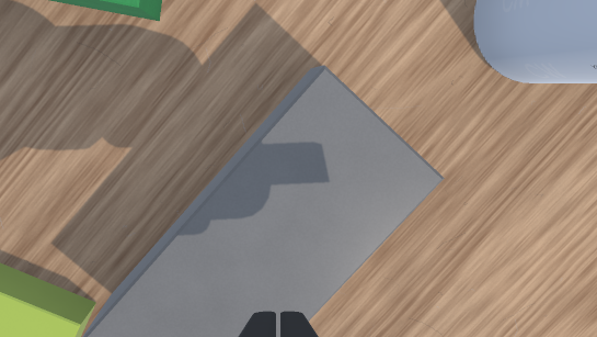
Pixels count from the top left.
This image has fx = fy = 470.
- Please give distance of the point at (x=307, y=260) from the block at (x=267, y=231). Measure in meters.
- approx 0.02 meters
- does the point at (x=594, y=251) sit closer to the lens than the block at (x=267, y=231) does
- nope
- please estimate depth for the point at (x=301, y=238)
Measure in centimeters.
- Depth: 16 centimeters.
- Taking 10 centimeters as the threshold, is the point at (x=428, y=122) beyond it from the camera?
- yep
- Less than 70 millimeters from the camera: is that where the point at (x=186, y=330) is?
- nope
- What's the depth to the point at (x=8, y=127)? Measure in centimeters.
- Roughly 18 centimeters from the viewpoint.
